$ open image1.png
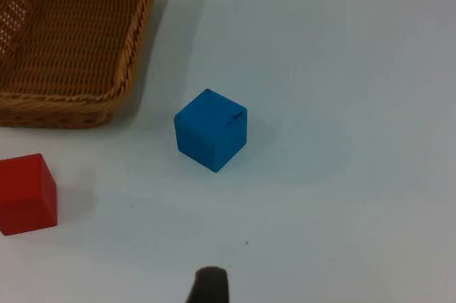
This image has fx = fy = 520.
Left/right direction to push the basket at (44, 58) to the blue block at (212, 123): right.
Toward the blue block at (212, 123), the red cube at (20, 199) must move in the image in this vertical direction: up.
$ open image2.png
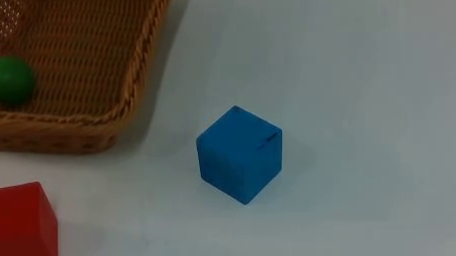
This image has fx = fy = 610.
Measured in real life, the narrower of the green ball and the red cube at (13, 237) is the green ball.
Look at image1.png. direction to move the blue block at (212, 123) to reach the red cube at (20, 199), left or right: left
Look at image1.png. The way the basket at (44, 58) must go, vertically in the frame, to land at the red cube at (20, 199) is down.
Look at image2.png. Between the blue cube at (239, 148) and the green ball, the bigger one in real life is the blue cube.
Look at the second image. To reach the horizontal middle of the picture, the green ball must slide right.
